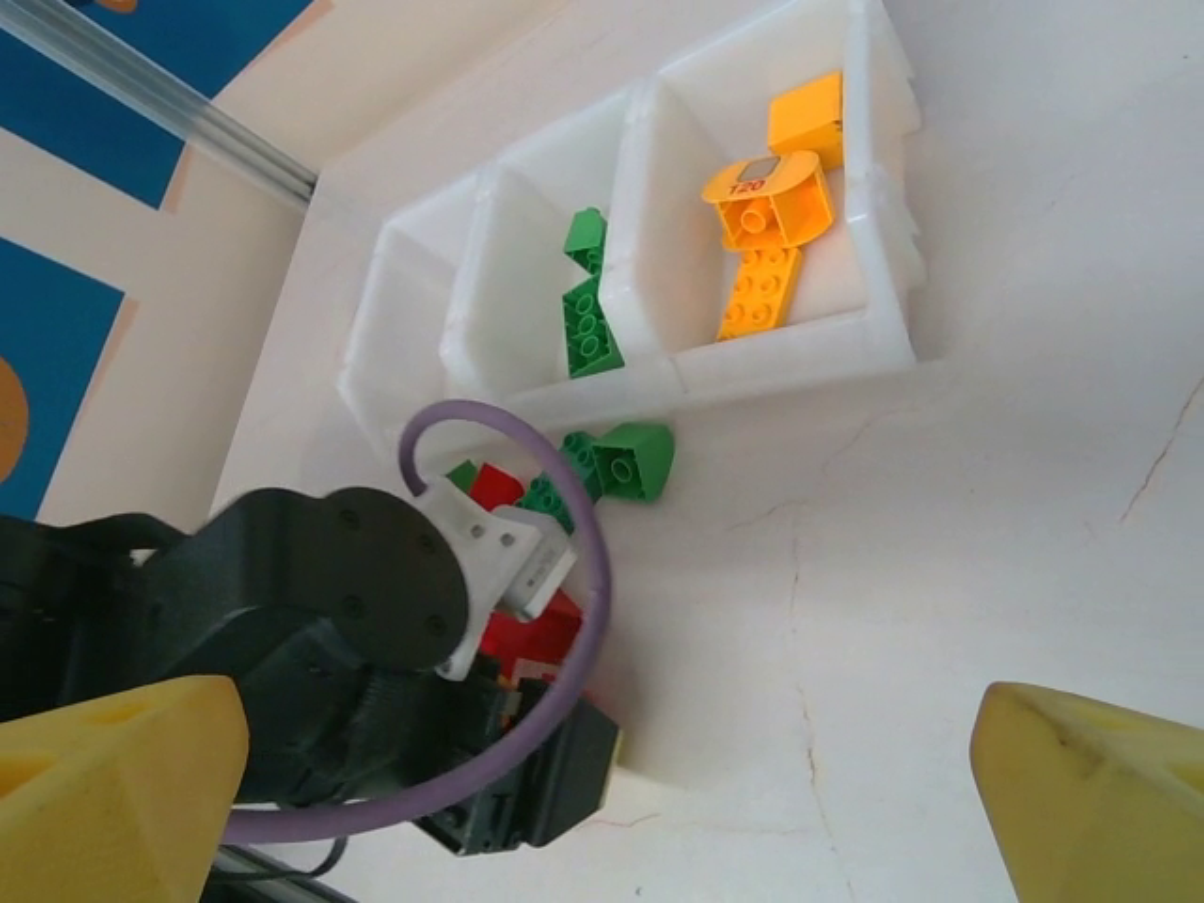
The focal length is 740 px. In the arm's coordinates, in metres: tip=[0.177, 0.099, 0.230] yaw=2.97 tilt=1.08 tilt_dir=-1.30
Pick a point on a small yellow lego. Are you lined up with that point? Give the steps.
Small yellow lego: at (772, 202)
Going straight down, the gripper lands at: (1012, 778)
Gap right in the picture ≈ -0.043 m
Gap up in the picture ≈ 0.253 m
Picture right, in the arm's axes = (cos(yaw), sin(yaw)) = (cos(2.97), sin(2.97)) = (-0.985, 0.171)
Picture up, in the arm's axes = (-sin(yaw), cos(yaw)) = (-0.171, -0.985)
Move = gap right · picture right + gap up · picture up = -0.043 · (-0.985, 0.171) + 0.253 · (-0.171, -0.985) = (-0.001, -0.257) m
Target = tip + move = (0.177, 0.099) + (-0.001, -0.257) = (0.176, -0.158) m
Distance to move = √((-0.001)² + (-0.257)²) = 0.257 m
Lined up (within 0.02 m)? 0.257 ≥ 0.02, so no
